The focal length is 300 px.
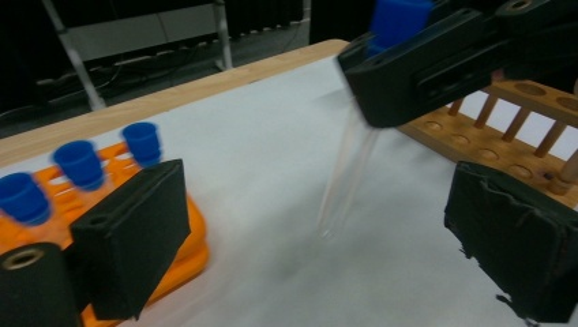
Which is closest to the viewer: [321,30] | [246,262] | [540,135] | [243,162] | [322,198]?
[246,262]

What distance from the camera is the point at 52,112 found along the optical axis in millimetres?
1500

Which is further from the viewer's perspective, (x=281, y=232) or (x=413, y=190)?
(x=413, y=190)

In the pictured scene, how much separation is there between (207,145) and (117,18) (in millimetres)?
1693

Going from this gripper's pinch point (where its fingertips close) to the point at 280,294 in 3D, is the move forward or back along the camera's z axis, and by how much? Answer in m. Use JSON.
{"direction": "forward", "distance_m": 0.086}

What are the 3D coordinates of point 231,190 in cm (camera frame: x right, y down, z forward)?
(-5.2, 2.4, 27.0)

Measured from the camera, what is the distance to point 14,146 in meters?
0.345

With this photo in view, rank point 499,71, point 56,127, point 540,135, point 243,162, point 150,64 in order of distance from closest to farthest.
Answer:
point 499,71, point 243,162, point 540,135, point 56,127, point 150,64

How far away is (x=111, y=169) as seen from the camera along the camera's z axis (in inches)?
8.65

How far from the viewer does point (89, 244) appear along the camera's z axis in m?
0.057

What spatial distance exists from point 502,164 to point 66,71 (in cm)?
219.9

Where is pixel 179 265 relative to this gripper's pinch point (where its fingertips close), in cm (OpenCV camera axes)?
(-8.0, 5.8, 7.6)

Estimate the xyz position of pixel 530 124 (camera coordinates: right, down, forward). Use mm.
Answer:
(290, -47, 350)

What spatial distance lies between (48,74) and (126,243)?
2.156 meters

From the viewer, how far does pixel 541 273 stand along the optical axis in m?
0.058

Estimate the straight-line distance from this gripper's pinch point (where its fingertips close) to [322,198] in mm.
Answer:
154

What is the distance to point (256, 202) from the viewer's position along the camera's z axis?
259mm

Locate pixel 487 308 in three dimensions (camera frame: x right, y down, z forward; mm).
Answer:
(131, 96, 193)

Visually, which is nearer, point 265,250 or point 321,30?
point 265,250

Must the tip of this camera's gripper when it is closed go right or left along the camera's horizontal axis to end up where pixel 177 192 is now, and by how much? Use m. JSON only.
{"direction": "left", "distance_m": 0.041}

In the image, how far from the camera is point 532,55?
0.246ft

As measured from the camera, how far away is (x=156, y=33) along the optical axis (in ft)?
4.981

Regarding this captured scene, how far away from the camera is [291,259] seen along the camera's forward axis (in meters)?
0.218

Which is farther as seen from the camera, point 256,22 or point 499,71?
point 256,22

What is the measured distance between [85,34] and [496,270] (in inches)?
67.12

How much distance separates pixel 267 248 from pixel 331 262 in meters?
0.049

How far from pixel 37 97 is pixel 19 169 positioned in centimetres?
132.2
